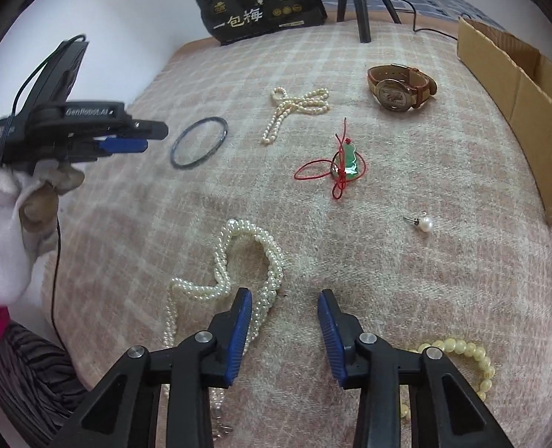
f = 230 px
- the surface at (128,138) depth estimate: 0.170m
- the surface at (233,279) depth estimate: 0.141m
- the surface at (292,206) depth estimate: 0.147m
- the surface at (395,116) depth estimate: 0.153m
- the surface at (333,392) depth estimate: 0.093m
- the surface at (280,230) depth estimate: 0.143m
